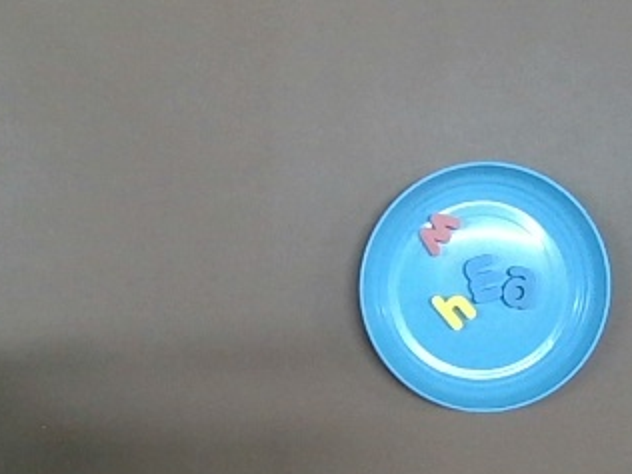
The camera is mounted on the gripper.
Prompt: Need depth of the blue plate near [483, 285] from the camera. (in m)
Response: Somewhere near 0.617 meters.

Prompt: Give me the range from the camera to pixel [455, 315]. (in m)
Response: About 0.617 meters.

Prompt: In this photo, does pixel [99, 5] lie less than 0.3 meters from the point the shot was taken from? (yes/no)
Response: No.

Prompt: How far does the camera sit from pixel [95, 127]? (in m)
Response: 0.650 meters.

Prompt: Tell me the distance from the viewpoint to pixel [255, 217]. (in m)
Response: 0.638 meters from the camera.

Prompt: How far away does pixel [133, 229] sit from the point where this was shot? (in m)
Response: It's about 0.647 meters away.

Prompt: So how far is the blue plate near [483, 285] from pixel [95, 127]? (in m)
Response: Somewhere around 0.337 meters.

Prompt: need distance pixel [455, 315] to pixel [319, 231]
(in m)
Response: I get 0.129 meters.

